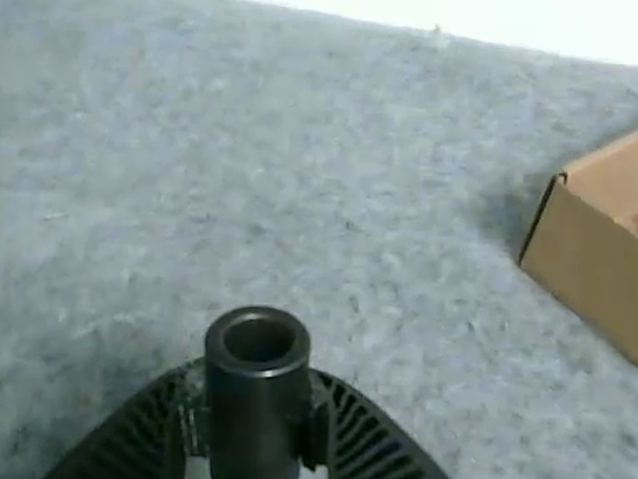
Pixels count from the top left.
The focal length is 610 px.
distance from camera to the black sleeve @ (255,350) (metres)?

0.115 m.

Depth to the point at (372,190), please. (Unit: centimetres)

30.2 cm.

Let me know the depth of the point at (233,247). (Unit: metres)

0.266 m.

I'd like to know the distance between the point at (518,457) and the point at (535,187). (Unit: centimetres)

14.9 cm.

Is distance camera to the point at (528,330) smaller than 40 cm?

Yes.

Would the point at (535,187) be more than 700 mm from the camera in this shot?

No.

